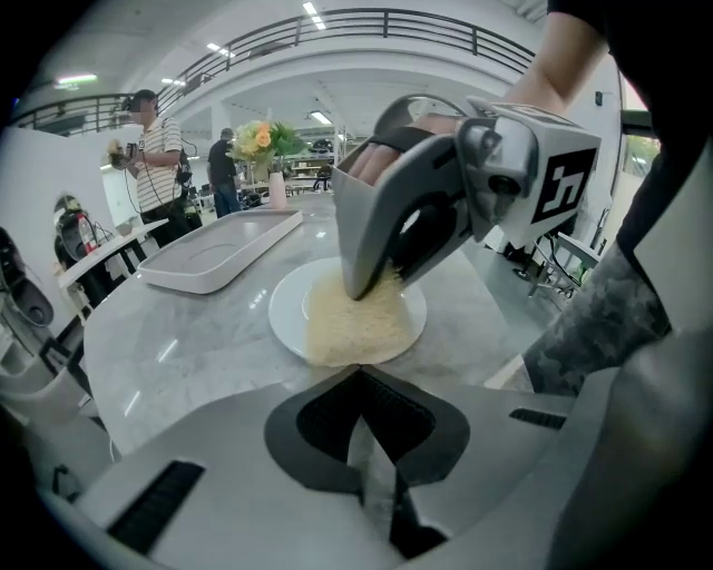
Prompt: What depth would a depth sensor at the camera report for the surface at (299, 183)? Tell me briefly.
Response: Roughly 2.585 m from the viewpoint.

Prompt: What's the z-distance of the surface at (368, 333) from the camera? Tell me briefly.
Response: It's roughly 0.107 m from the lens.

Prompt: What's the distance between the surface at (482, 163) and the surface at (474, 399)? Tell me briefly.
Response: roughly 0.162 m

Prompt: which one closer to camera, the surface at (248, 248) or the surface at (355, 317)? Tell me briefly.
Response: Going with the surface at (355, 317).

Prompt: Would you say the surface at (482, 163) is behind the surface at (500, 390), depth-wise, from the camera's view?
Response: No

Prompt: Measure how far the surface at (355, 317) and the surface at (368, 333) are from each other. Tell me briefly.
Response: 0.015 m

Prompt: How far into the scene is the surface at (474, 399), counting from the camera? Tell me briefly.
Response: 0.096 m from the camera.

